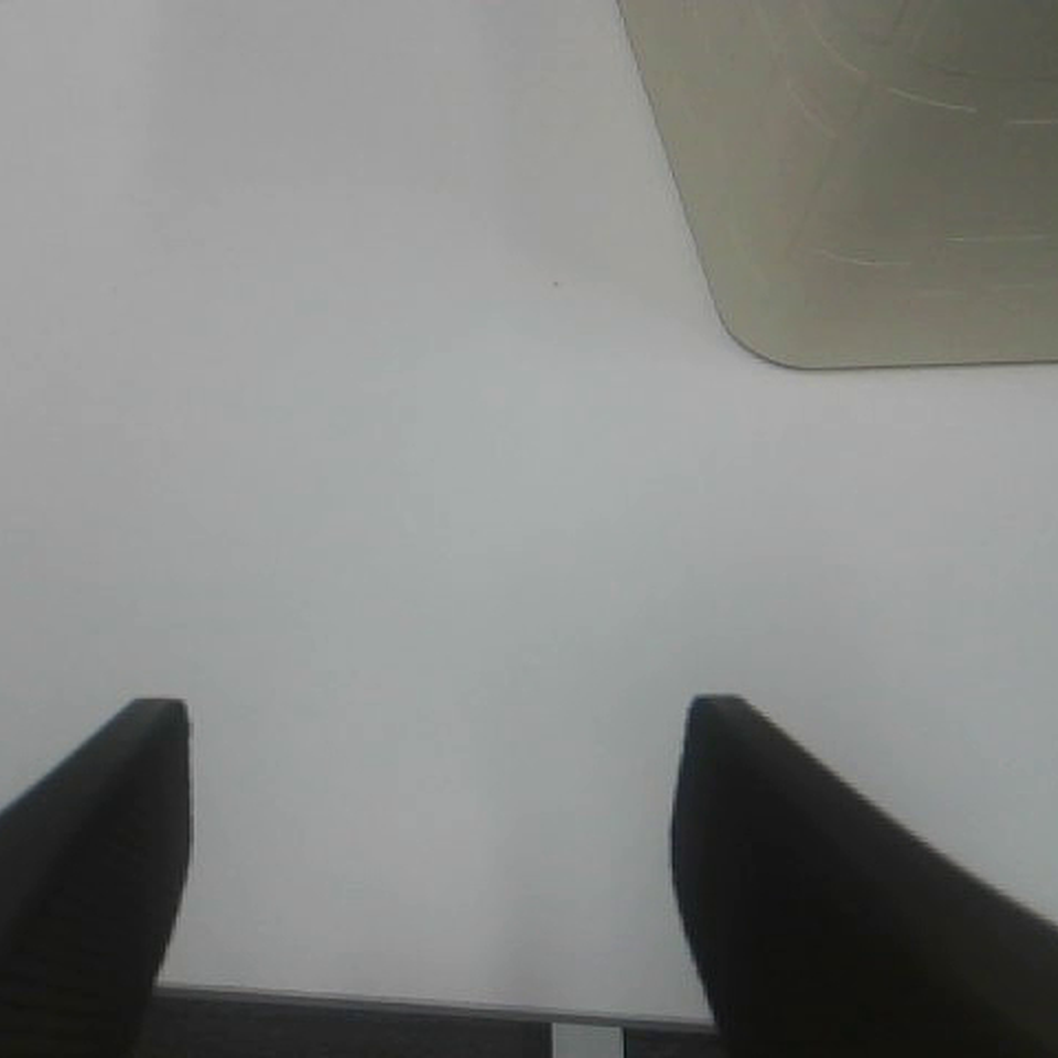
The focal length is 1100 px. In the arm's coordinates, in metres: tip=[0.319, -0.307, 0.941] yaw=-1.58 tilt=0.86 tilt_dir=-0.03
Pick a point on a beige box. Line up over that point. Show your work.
Beige box: pixel (920, 179)
Where the gripper would land: (396, 966)
Offset right in the image: about 0.158 m
Offset up in the image: about 0.218 m
Image right, in the arm's axes = (cos(yaw), sin(yaw)) = (cos(-1.58), sin(-1.58)) = (-0.009, -1.000)
Image up, in the arm's axes = (-sin(yaw), cos(yaw)) = (1.000, -0.009)
Move = offset right * image right + offset up * image up = 0.158 * (-0.009, -1.000) + 0.218 * (1.000, -0.009) = (0.217, -0.160) m
New position = tip + move = (0.319, -0.307) + (0.217, -0.160) = (0.536, -0.467) m
Distance to move = sqrt(0.217^2 + (-0.160)^2) = 0.270 m
Lined up before the move (within 0.02 m)? 0.270 >= 0.02, so no
